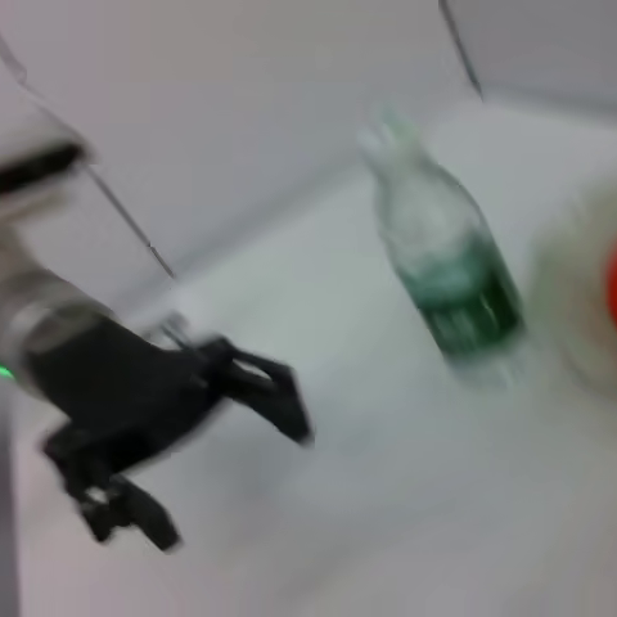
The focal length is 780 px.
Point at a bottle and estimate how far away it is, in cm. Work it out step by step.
Position in the image: (455, 275)
Edges: (390, 262), (481, 212)
Size in the image = sqrt((481 - 390)^2 + (262 - 212)^2) = 104 px
True size ≈ 6.0 cm
Depth = focal length * true size / size in the image = 780 * 6.0 / 104 = 45.0 cm
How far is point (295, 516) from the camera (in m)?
0.472
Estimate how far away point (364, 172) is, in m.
0.843
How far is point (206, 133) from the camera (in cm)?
82.4
